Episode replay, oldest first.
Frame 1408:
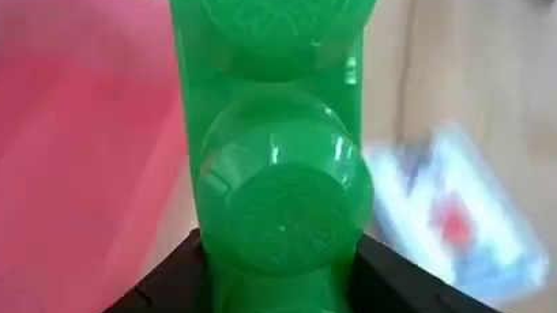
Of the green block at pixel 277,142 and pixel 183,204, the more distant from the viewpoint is pixel 183,204.
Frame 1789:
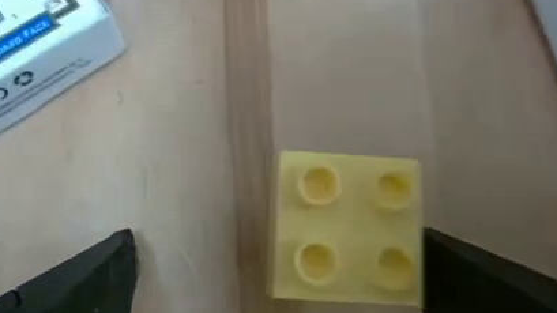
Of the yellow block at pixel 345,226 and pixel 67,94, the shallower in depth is the yellow block at pixel 345,226.
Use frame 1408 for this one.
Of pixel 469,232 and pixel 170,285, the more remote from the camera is pixel 469,232.
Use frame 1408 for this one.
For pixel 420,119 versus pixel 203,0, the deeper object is pixel 420,119.
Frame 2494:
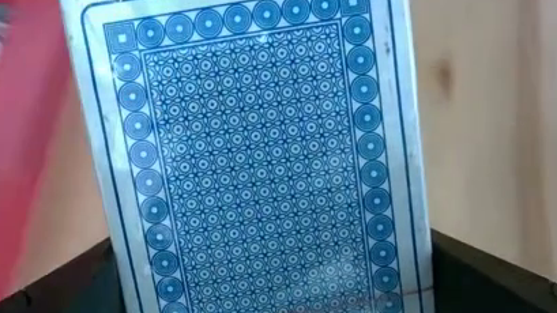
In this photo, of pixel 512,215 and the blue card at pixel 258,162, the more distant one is pixel 512,215.
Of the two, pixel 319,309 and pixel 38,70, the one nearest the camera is pixel 319,309.
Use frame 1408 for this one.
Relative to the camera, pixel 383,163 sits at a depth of 26 cm.
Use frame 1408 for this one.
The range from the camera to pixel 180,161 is 27 cm.
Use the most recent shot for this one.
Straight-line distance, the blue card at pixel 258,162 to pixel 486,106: 18 cm.
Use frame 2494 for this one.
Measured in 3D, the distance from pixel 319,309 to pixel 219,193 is 3 cm.
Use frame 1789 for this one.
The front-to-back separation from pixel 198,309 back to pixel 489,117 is 2 cm.
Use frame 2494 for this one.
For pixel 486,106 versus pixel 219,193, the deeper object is pixel 486,106.
